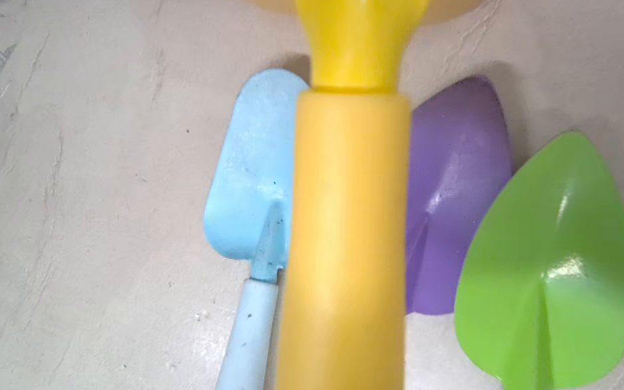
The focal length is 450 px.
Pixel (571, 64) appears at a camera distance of 19.8 cm.
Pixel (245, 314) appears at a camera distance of 22.1 cm.
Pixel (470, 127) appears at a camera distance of 19.7 cm.
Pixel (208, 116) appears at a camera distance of 25.5 cm.
